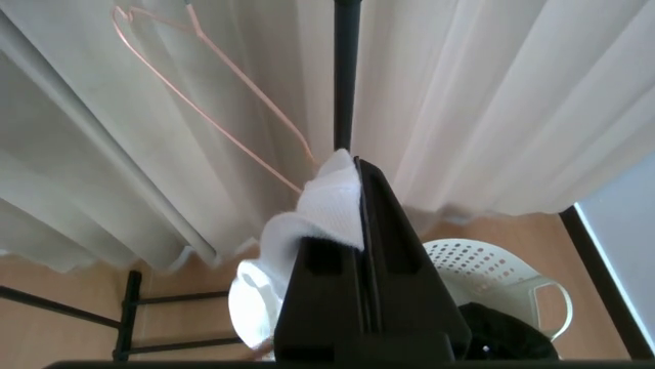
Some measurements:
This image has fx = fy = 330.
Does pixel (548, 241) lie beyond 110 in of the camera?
No

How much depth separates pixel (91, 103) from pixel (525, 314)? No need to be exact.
Looks like 12 in.

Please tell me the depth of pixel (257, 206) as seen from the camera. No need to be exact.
I'd estimate 44 in.

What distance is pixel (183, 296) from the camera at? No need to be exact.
48 in.

